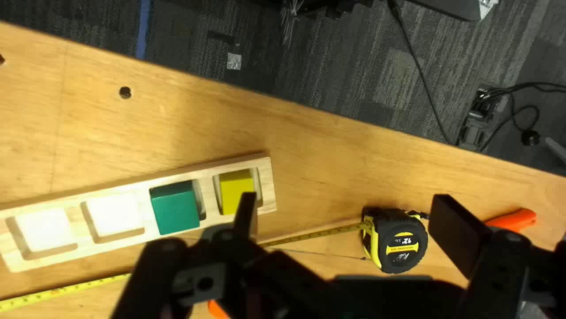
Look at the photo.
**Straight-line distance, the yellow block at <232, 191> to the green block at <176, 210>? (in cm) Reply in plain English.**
Straight-line distance, the yellow block at <232, 191> to the green block at <176, 210>: 4.6cm.

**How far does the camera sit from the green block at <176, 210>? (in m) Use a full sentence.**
In this image, the depth of the green block at <176, 210> is roughly 0.256m.

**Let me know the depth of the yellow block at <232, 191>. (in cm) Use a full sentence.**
The yellow block at <232, 191> has a depth from the camera of 26.9cm.

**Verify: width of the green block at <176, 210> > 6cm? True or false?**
False

